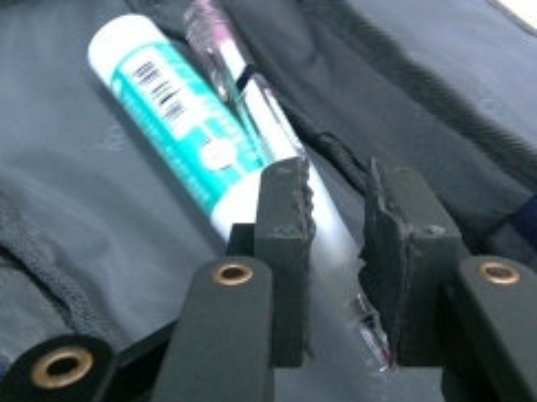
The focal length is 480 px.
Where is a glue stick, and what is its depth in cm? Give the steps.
Pixel: (195, 133)
Opposite edges: (152, 143), (213, 96)
Size in pixels = sqrt((213 - 152)^2 + (143 - 96)^2) = 77 px
Physical size: about 2.3 cm
Depth = focal length * physical size / size in pixels = 480 * 2.3 / 77 = 14.3 cm
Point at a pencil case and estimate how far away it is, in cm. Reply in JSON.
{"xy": [49, 239], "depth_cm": 13.1}
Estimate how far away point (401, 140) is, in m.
0.144
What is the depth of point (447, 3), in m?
0.171
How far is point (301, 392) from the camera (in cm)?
12.7
